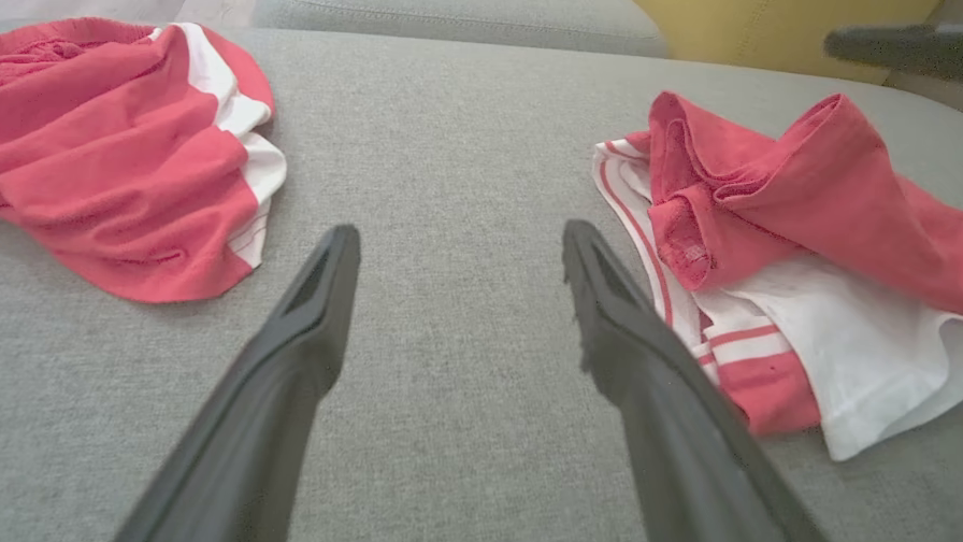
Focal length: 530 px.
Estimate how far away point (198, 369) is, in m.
0.188
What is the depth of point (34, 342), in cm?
18.5
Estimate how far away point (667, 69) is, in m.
0.492
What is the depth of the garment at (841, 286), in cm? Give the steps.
True size ≈ 17.6 cm
Edge pixels: (699, 108), (941, 412)
Size in the image = √((941 - 699)² + (412 - 108)²) = 389 px
Depth = focal length × true size / size in the image = 530 × 17.6 / 389 = 24.0 cm
